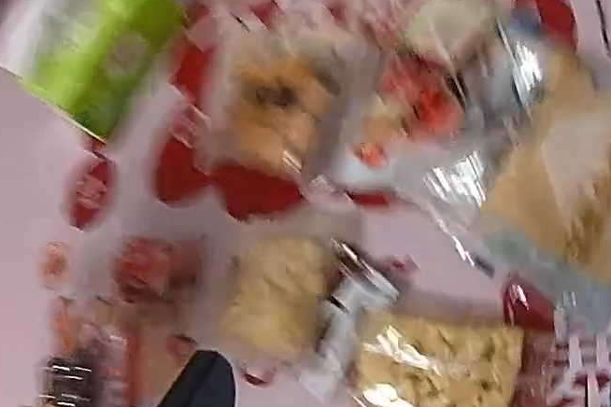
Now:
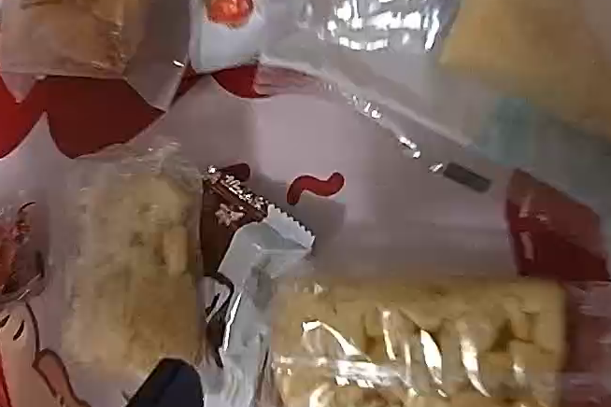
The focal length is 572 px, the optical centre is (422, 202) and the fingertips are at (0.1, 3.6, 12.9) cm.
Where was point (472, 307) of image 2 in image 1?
[475, 333]
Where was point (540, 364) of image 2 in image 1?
[506, 369]
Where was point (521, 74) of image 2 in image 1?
[517, 224]
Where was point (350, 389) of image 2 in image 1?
[402, 368]
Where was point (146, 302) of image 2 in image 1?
[289, 307]
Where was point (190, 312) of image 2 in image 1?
[312, 318]
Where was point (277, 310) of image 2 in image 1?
[364, 325]
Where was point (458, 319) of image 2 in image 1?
[467, 338]
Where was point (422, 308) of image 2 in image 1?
[449, 329]
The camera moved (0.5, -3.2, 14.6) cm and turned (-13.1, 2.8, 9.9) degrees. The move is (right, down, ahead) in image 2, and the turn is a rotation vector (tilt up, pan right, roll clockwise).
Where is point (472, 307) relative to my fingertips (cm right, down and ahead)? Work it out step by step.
In image 1: (475, 333)
Lens distortion: small
Corrected for the turn = (475, 333) rotated by (13.1, -2.8, -9.9) degrees = (456, 192)
Shift in y = 192 - 307 = -115 px
Pixels from centre = 192 - 202 = -10 px
Depth = (focal length * move down - pixels from centre * move ahead) / shift = (572 * (-3.2) - (-10) * 14.6) / (-115) = (-1830.4 - (-146)) / (-115) = -1684.4 / (-115) = 14.6 cm
Right of the camera = (x - centre x) * depth / focal length = (472 - 422) * 14.6 / 572 = 1.3 cm
Down from the camera = (y - centre y) * depth / focal length = (307 - 202) * 14.6 / 572 = 2.7 cm
Offset = (right, down, depth) - fingertips = (1.3, 2.7, 14.6) - (0.1, 3.6, 12.9) = (1.2, -0.9, 1.7) cm
Would the fingertips close on that exact spot? no
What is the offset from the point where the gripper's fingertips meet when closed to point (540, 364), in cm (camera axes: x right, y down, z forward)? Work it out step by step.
In image 1: (506, 369)
Lens distortion: small
Corrected for the turn = (506, 369) rotated by (13.1, -2.8, -9.9) degrees = (490, 220)
Shift in y = 220 - 364 = -144 px
Pixels from centre = 220 - 202 = 18 px
Depth = (focal length * move down - pixels from centre * move ahead) / shift = (572 * (-3.2) - 18 * 14.6) / (-144) = (-1830.4 - 262.8) / (-144) = -2093.2 / (-144) = 14.5 cm
Right of the camera: about 3.1 cm
Down from the camera: about 4.3 cm
Offset = (right, down, depth) - fingertips = (3.1, 4.3, 14.5) - (0.1, 3.6, 12.9) = (3.0, 0.7, 1.6) cm
Would the fingertips close on that exact spot? maybe
